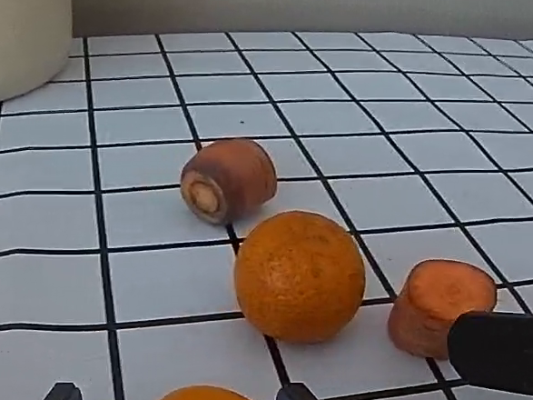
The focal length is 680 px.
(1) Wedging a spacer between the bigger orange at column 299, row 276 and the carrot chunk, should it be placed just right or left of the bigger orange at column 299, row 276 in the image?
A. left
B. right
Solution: B
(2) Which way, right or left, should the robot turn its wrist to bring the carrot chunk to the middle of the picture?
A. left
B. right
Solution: B
